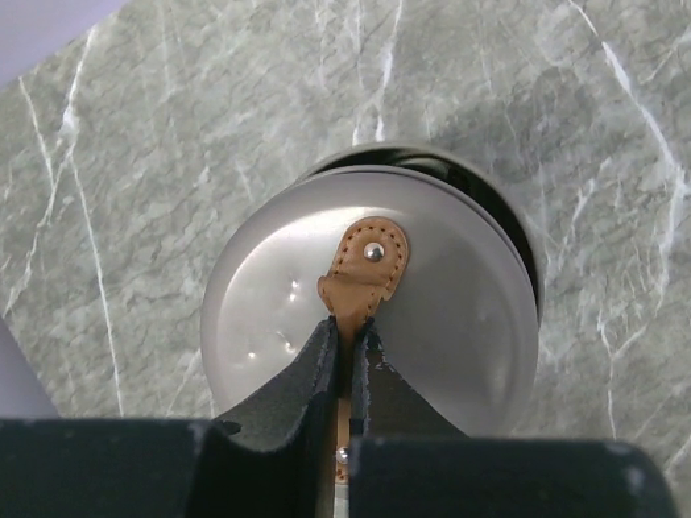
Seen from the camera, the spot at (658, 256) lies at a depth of 30 cm.
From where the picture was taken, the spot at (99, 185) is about 37 cm away.
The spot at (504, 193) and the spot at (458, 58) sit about 9 cm from each other.
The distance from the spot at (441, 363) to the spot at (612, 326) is 21 cm.
